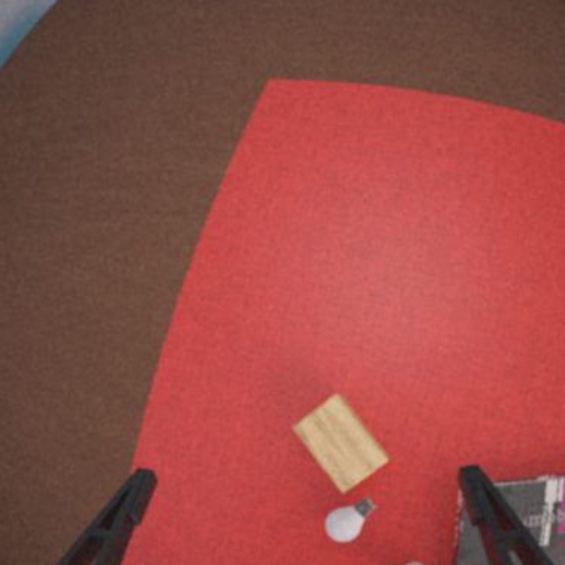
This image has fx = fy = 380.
[request] Work out where to send the fingers, relative to themselves, to reach the bulb seen at (349, 519). (Unit: centimeters) A rough figure will do.
[reply] Right 3 centimeters, down 13 centimeters, forward 7 centimeters
[request] The book seen at (564, 537) within 38 centimeters of the fingers' ends? (Y/N)
[reply] Y
[request] Does reaching the block seen at (341, 443) mean moving the hand left or right?
[reply] Right
[request] The block seen at (341, 443): how far in front of the fingers, along the direction the hand points (centimeters)? A rough figure will do.
[reply] 10 centimeters
[request] To grab pixel (340, 437), do I steer left or right?
[reply] Right
[request] Along the line the hand is pointing, how far ahead of the fingertips does pixel (340, 437) lie (centimeters)? A rough figure will do.
[reply] 10 centimeters
[request] How far past the fingertips, in the pointing direction, is pixel (347, 384) (centimeters)? A rough figure will do.
[reply] 15 centimeters
[request] Is pixel (347, 384) located at the right of the gripper, in this picture? (Y/N)
[reply] Y
